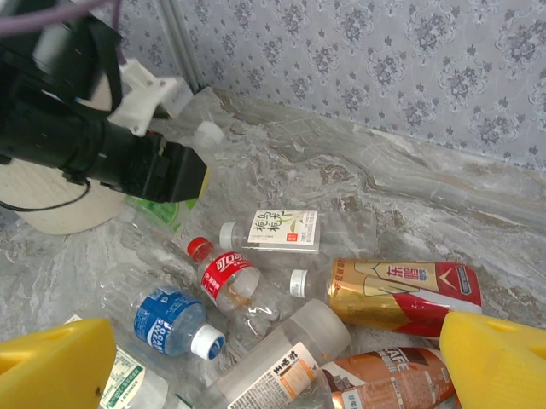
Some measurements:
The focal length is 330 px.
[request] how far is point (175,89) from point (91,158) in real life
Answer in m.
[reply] Roughly 0.111 m
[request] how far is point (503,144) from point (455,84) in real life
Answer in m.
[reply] Roughly 0.118 m
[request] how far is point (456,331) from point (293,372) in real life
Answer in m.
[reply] Roughly 0.242 m
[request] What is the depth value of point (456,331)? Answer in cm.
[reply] Roughly 8.6 cm
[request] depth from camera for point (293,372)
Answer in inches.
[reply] Roughly 11.7 in
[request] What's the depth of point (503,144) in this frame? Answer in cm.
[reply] Roughly 49.9 cm
